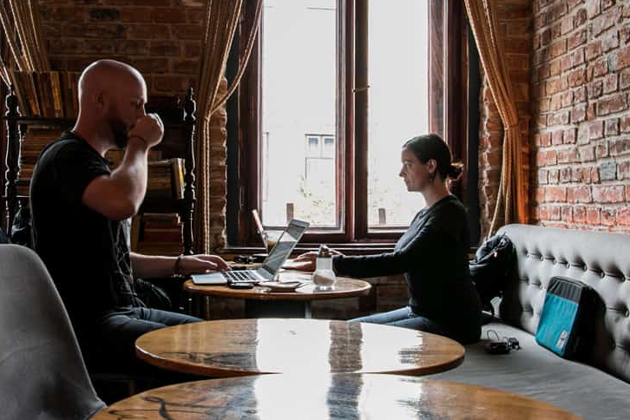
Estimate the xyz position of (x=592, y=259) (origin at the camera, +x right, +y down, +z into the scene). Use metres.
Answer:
(1.06, 0.19, 2.66)

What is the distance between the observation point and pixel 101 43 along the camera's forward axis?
3.92m

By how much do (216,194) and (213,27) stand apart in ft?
3.05

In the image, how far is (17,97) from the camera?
3614 mm

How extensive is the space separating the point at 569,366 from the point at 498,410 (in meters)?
1.55

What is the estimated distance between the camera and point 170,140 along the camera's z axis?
154 inches

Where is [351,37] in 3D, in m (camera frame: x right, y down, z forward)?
(0.22, -1.02, 4.14)

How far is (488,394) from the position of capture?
1218 millimetres

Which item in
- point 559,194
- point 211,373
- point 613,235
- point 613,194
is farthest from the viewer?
point 559,194

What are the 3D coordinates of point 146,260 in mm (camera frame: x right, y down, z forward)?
(-654, 197, 2756)

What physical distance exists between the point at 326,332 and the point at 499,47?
2.71 m

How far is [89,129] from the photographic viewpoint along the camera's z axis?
2.35 meters

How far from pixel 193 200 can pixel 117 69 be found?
1.25 m

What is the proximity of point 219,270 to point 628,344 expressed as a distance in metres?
1.57

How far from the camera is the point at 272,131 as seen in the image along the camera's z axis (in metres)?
4.14

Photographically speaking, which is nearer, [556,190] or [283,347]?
[283,347]

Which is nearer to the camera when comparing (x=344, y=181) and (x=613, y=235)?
(x=613, y=235)

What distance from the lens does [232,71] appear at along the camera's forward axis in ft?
13.3

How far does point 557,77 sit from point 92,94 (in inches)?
97.2

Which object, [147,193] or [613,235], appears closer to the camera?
[613,235]

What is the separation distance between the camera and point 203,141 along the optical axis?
3839 millimetres

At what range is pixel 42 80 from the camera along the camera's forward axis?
3.50 metres

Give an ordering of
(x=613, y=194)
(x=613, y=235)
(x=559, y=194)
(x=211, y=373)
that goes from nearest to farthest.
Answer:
(x=211, y=373) → (x=613, y=235) → (x=613, y=194) → (x=559, y=194)
